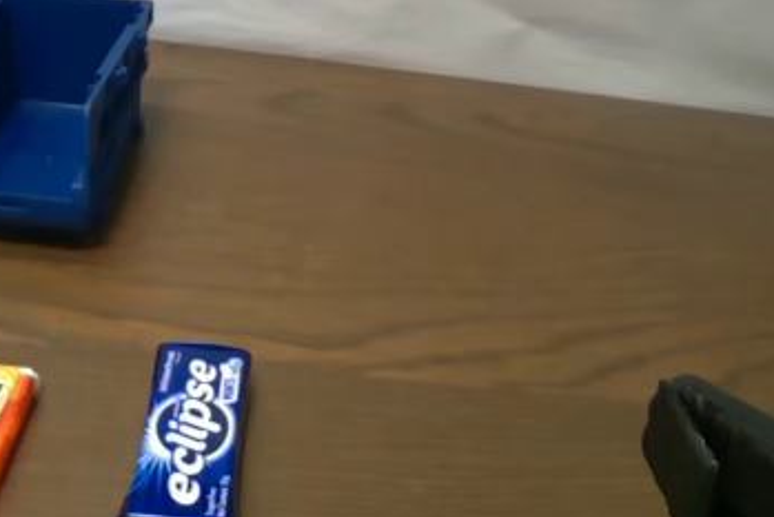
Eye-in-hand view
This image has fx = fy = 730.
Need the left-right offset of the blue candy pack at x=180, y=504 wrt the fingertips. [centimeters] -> 4.6 cm to the left.
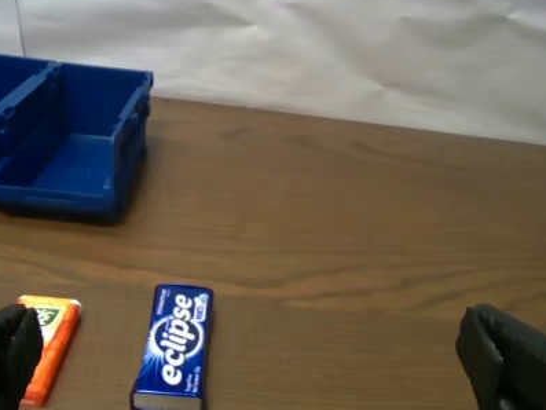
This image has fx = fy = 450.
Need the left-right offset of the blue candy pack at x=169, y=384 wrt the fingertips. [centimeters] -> 4.6 cm to the left.
